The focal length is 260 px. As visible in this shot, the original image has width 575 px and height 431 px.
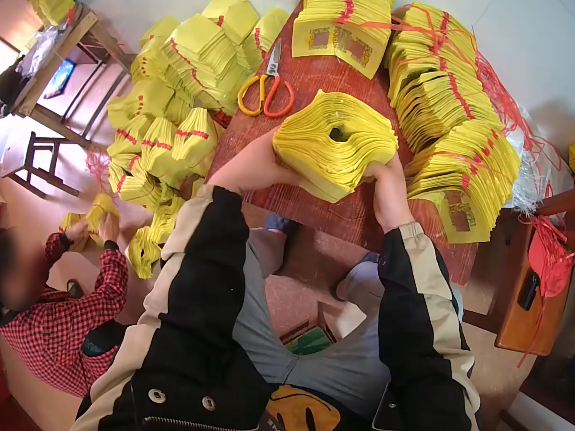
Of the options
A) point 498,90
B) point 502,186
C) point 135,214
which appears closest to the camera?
point 502,186

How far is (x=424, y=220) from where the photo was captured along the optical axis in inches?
18.53

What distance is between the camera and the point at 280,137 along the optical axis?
1.181 ft

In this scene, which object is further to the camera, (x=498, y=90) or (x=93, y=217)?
(x=93, y=217)

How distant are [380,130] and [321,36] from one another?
0.288 meters

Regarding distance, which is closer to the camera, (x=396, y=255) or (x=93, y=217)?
(x=396, y=255)

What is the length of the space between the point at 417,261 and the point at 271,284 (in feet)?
2.181

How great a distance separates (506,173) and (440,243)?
0.206 meters

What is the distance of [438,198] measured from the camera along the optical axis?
457mm

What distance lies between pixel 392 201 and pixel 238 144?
314mm

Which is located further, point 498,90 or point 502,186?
point 498,90

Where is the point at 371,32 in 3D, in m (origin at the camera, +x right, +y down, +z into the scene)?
(0.163, -0.350, 0.374)

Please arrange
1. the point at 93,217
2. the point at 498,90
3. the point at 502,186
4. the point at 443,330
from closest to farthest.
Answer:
1. the point at 443,330
2. the point at 502,186
3. the point at 498,90
4. the point at 93,217

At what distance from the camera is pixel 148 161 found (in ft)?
2.343

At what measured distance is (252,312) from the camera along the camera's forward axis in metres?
0.416

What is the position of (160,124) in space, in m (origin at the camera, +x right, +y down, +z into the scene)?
(-0.411, -0.301, 0.725)

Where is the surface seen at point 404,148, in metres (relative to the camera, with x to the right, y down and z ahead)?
(0.248, -0.143, 0.486)

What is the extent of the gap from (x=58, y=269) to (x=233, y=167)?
4.556 feet

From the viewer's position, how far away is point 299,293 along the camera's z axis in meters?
0.910

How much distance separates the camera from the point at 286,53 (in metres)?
0.513

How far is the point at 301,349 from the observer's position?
1.841 feet

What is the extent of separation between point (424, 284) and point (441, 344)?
9.3 cm

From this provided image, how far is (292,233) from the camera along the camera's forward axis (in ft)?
2.989
